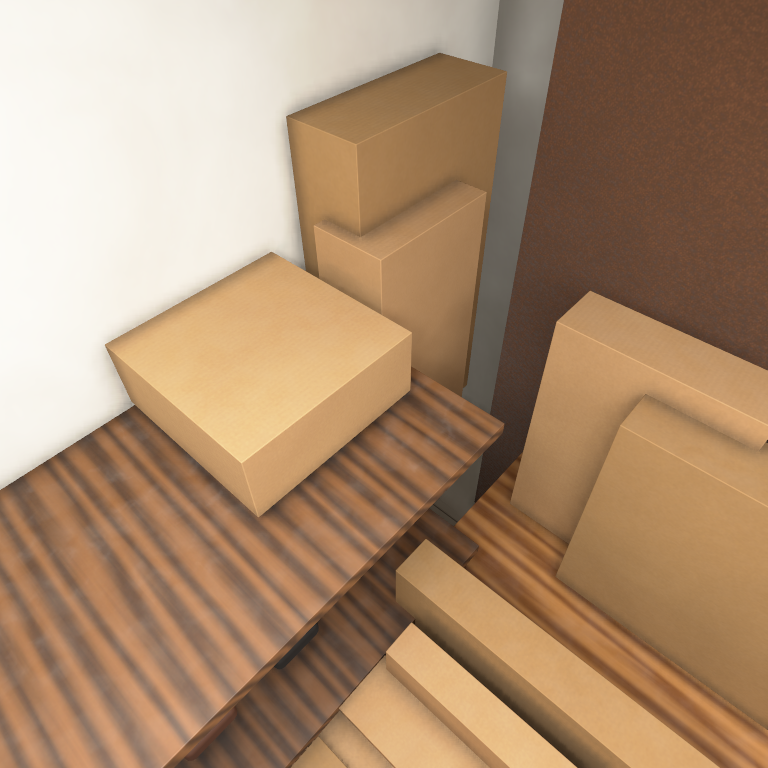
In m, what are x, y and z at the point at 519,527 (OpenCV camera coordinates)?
(0.354, 0.374, 1.553)

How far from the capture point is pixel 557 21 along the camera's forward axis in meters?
1.61

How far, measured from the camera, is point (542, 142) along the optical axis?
136.5cm

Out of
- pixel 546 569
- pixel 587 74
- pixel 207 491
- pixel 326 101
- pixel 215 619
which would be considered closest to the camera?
pixel 215 619

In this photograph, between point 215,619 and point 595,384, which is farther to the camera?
point 595,384

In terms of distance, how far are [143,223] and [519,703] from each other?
1131mm

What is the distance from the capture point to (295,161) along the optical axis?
44.94 inches

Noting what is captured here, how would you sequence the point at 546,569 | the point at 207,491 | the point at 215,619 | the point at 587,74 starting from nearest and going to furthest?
the point at 215,619, the point at 207,491, the point at 587,74, the point at 546,569

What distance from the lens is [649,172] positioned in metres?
1.24

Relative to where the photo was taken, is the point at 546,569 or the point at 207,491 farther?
the point at 546,569

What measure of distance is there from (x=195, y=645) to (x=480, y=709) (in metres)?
0.58

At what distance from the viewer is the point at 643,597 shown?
49.69 inches

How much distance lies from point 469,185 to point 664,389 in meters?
0.57

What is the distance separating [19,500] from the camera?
1.01 meters

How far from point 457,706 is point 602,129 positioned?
1.19 m

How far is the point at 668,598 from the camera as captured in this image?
120.8 centimetres

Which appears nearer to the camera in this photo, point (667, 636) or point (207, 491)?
point (207, 491)

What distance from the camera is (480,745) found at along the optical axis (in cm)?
109.5

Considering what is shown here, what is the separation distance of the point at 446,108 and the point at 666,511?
2.805 ft

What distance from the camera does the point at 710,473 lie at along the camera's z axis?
3.172ft

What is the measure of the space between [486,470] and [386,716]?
46.95 inches

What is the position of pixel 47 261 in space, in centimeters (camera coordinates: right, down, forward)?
(-50.4, -18.3, 89.1)

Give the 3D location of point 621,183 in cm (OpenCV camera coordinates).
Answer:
(51.5, -43.5, 129.0)
